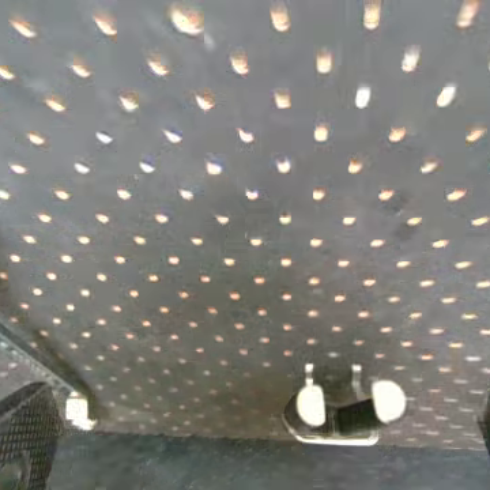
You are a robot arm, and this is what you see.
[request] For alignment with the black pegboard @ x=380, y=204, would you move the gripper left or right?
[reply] Right.
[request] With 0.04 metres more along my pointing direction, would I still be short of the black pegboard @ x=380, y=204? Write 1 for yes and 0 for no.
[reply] 1
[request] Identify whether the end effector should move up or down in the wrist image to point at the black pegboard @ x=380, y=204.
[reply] Up.
